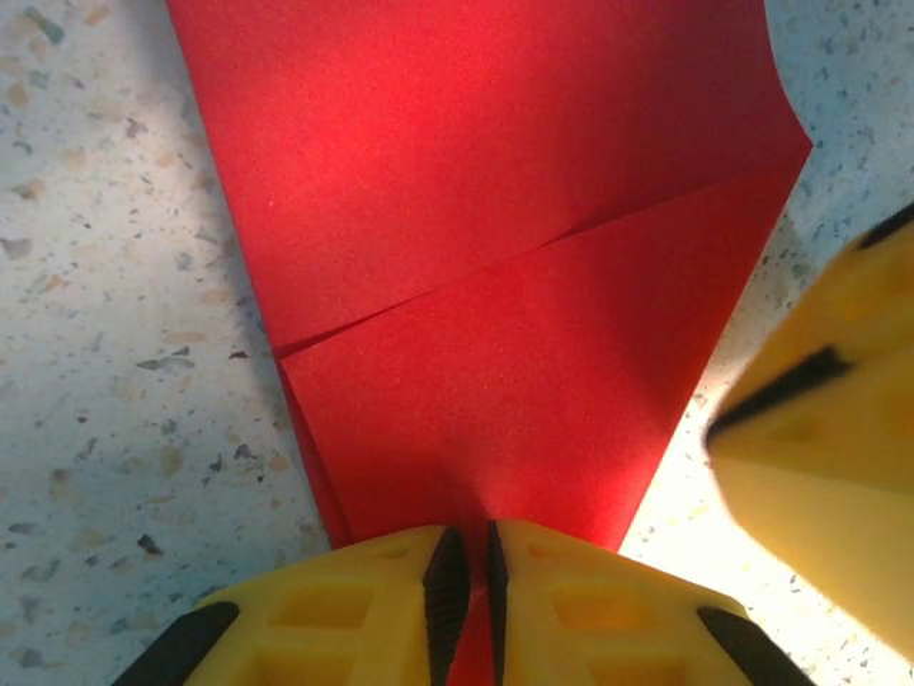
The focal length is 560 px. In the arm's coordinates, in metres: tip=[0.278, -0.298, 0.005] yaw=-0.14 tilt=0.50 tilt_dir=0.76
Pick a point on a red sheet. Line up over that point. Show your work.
Red sheet: pixel (506, 206)
Going straight down, the gripper lands at: (464, 546)
Offset right in the picture ≈ 0.005 m
Offset up in the picture ≈ 0.055 m
Picture right, in the arm's axes = (cos(yaw), sin(yaw)) = (cos(-0.14), sin(-0.14)) = (0.990, -0.140)
Picture up, in the arm's axes = (-sin(yaw), cos(yaw)) = (0.140, 0.990)
Move = offset right × picture right + offset up × picture up = 0.005 × (0.990, -0.140) + 0.055 × (0.140, 0.990) = (0.013, 0.054) m
New position = tip + move = (0.278, -0.298) + (0.013, 0.054) = (0.291, -0.244) m
Length of the move = √(0.013² + 0.054²) = 0.056 m
Lined up to begin with (within 0.02 m)? 0.056 ≥ 0.02, so no
